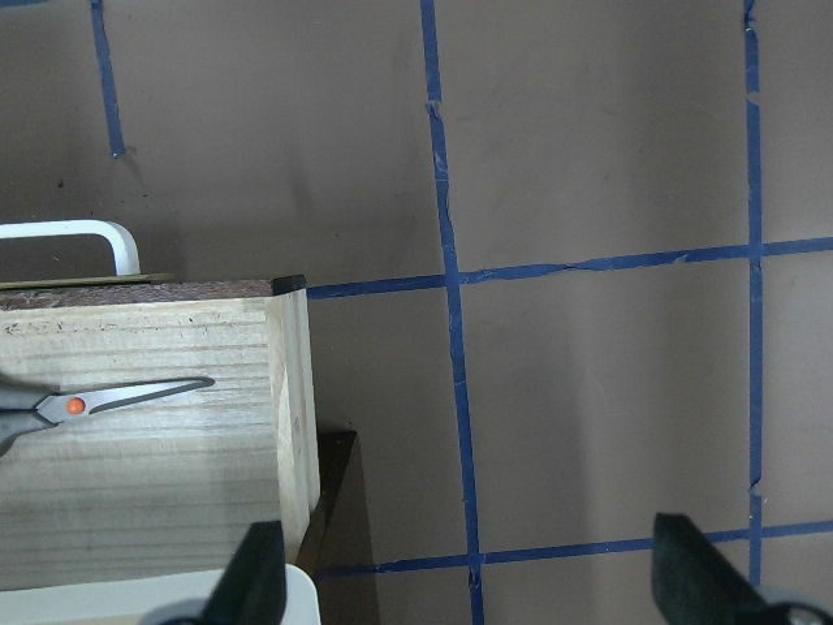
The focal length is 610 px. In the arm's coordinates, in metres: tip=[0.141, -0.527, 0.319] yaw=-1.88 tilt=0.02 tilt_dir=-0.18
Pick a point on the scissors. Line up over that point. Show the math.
Scissors: at (30, 409)
Where the gripper would land: (436, 346)
Error right in the image ≈ -0.246 m
Error up in the image ≈ -0.013 m
Image right, in the arm's axes = (cos(yaw), sin(yaw)) = (cos(-1.88), sin(-1.88)) = (-0.304, -0.953)
Image up, in the arm's axes = (-sin(yaw), cos(yaw)) = (0.953, -0.304)
Move = error right × image right + error up × image up = -0.246 × (-0.304, -0.953) + (-0.013) × (0.953, -0.304) = (0.062, 0.238) m
New position = tip + move = (0.141, -0.527) + (0.062, 0.238) = (0.203, -0.289) m
Distance to move = √(0.062² + 0.238²) = 0.246 m
Lined up before the move (within 0.02 m)? 0.246 ≥ 0.02, so no
